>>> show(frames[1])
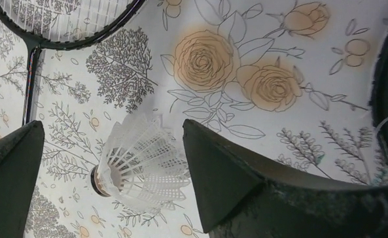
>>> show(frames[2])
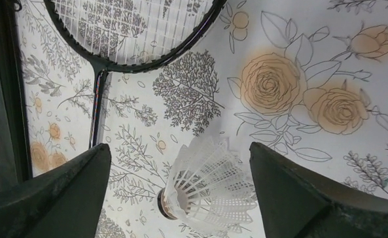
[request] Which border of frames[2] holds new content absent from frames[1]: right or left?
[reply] Left
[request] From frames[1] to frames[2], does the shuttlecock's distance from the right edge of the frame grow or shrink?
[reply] Shrink
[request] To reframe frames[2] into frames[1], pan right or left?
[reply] Right
